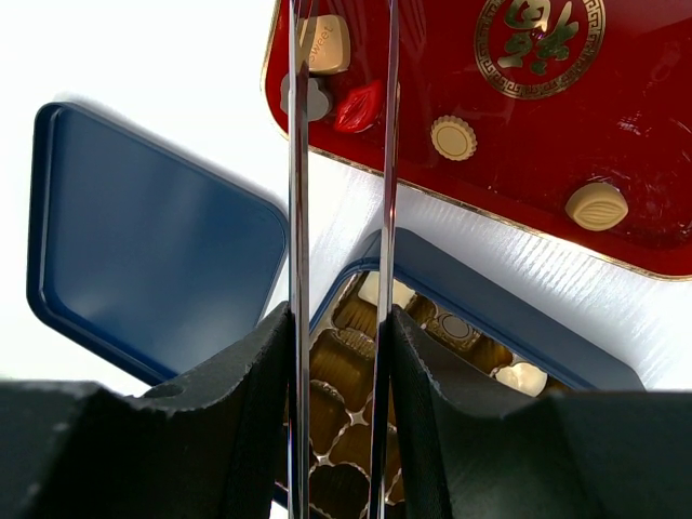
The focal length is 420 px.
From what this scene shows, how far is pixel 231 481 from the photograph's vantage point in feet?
0.218

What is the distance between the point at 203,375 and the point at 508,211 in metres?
0.174

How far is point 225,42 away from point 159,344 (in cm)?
22.5

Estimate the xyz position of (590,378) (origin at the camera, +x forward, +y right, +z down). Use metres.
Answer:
(0.194, 0.113, 0.056)

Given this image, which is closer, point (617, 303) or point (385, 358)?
point (385, 358)

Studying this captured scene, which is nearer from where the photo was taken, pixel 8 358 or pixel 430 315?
pixel 430 315

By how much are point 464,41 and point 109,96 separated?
21.3cm

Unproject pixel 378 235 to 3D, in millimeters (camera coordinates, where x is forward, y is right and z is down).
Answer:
(229, 17, -13)

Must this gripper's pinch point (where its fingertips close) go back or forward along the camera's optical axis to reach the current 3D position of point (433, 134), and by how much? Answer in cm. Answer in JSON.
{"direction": "forward", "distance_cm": 5.3}

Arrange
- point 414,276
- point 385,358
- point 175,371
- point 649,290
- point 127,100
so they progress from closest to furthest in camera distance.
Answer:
point 385,358, point 414,276, point 649,290, point 127,100, point 175,371

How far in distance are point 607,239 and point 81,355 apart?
0.399 metres

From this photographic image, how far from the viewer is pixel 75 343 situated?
34.0 centimetres

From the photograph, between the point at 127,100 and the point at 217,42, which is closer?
the point at 217,42

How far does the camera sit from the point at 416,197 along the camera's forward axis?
0.765ft

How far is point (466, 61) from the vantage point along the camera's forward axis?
20.2 cm

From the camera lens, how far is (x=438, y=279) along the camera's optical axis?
202 millimetres

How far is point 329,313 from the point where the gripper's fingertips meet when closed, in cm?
6.5

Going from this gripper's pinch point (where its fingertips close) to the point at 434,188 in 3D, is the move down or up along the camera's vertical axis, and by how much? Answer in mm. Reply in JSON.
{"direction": "up", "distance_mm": 53}

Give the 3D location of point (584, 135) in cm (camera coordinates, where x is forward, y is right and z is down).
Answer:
(20.0, 11.3, -5.9)

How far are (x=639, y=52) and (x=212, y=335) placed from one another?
0.981ft

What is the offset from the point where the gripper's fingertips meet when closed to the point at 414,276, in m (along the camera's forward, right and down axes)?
(0.044, 0.033, -0.010)

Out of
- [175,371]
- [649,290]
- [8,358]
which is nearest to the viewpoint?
[649,290]

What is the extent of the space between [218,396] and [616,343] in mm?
238

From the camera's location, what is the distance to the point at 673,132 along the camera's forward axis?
19.0cm

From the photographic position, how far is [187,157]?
263mm

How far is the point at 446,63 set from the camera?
0.669 feet

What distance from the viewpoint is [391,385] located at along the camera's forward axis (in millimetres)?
117
